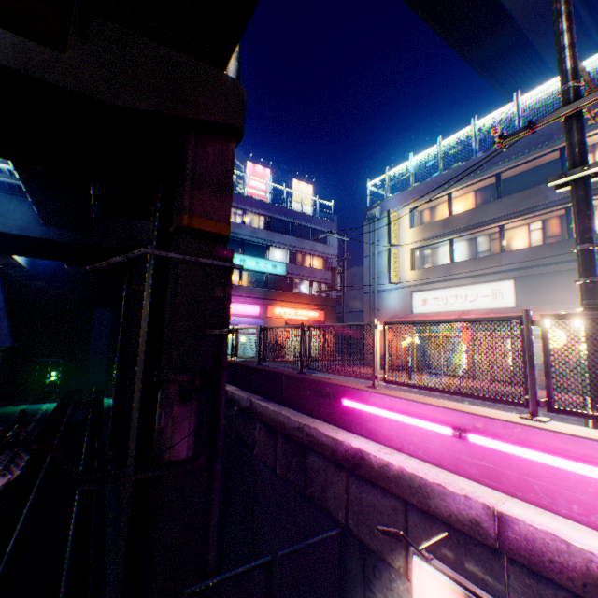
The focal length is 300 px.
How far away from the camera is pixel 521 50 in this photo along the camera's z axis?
80.7 feet

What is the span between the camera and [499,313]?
1516cm

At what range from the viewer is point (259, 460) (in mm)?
7742

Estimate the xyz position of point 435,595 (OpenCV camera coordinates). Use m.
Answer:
(1.36, 2.96, 2.98)

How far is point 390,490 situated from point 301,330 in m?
4.30

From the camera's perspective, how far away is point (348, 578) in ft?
15.9

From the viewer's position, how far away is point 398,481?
400 centimetres

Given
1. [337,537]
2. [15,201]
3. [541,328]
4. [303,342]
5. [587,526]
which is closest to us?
[587,526]

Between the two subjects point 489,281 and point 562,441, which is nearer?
point 562,441

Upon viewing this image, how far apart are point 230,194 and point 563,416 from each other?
12.2 meters

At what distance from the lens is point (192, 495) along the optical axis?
7555 mm

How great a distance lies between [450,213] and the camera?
1959 cm

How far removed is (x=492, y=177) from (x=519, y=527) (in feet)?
62.6

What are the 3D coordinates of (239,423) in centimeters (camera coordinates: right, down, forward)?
(-177, 372, 891)

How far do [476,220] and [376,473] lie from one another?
677 inches

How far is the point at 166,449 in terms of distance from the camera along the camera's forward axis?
17.8 ft

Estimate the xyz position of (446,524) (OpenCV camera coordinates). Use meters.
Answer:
(1.76, 2.70, 3.58)

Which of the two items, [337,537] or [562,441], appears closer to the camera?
[562,441]

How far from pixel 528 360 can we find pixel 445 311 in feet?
52.7

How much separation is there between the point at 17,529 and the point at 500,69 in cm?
4500

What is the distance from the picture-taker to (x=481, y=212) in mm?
16922

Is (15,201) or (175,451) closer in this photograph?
(175,451)

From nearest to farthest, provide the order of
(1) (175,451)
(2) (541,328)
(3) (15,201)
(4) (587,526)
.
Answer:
(4) (587,526) < (2) (541,328) < (1) (175,451) < (3) (15,201)
